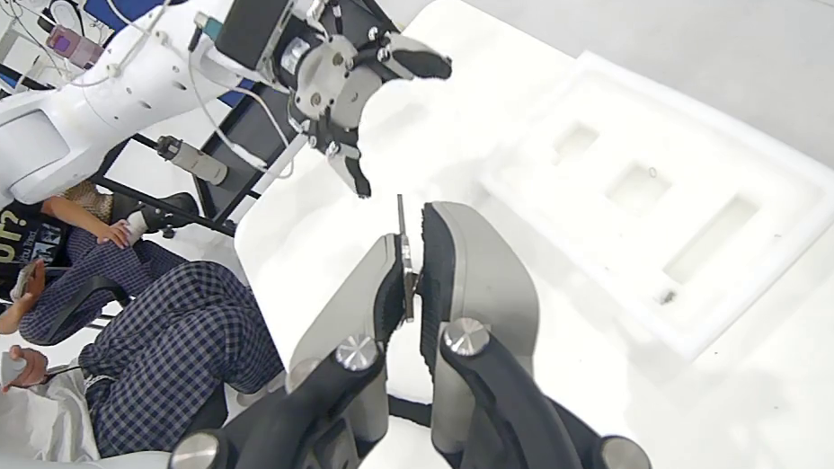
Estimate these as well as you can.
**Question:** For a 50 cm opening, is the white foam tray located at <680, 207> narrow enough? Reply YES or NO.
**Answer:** YES

